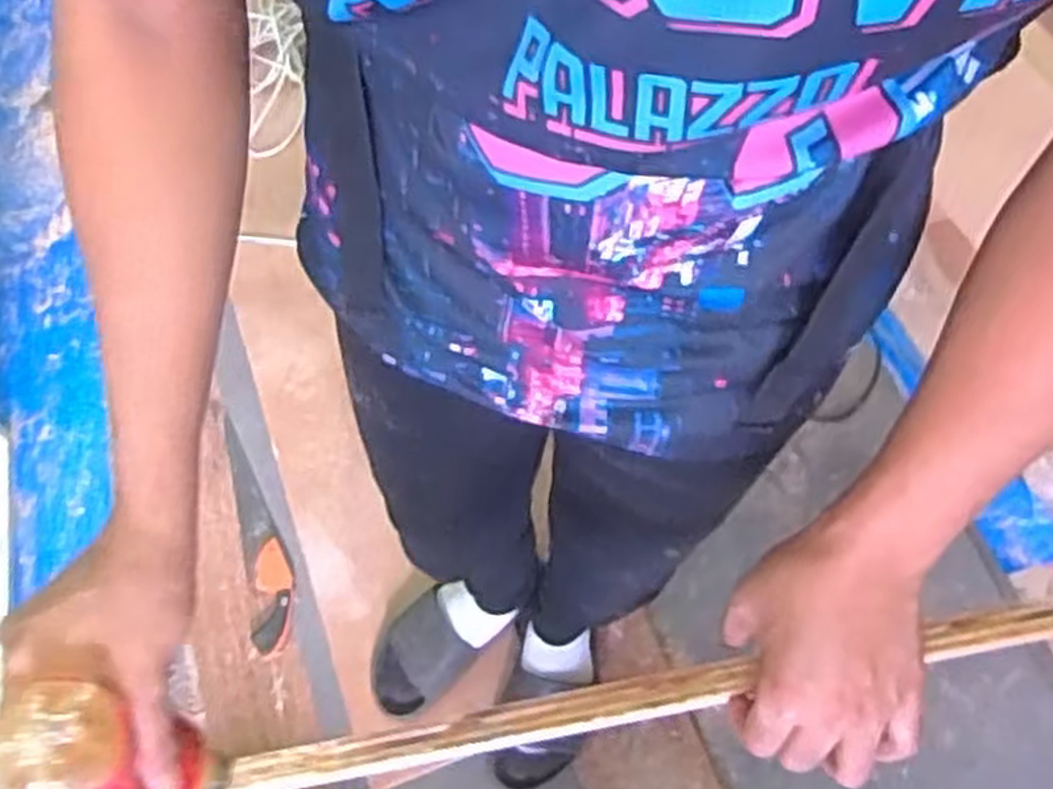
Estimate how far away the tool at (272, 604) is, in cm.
134.3
